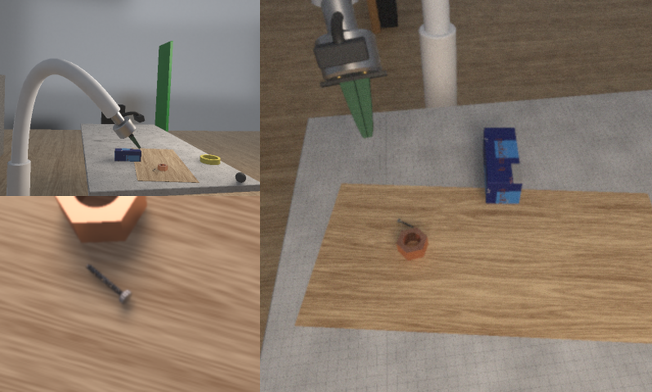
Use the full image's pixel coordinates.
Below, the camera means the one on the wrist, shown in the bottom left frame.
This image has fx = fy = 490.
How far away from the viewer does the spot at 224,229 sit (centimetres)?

24.4 centimetres

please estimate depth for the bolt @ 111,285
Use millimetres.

234 millimetres

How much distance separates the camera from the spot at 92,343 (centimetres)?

22.9 centimetres

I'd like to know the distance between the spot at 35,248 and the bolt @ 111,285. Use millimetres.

46 millimetres

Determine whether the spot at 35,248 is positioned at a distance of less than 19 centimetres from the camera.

No

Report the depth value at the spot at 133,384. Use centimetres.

22.0 centimetres

